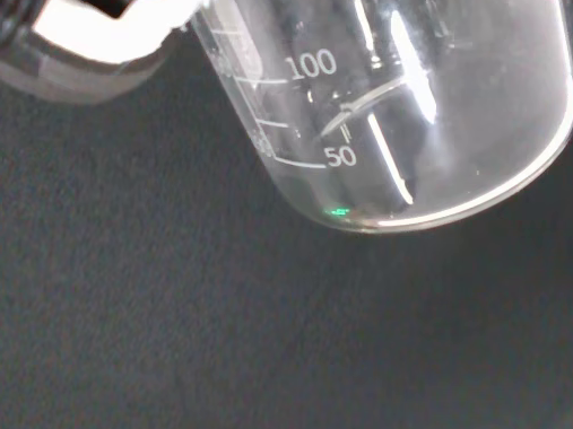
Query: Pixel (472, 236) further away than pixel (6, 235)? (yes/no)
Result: yes
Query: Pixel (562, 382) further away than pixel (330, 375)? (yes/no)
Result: yes
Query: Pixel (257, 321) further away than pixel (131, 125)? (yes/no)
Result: yes
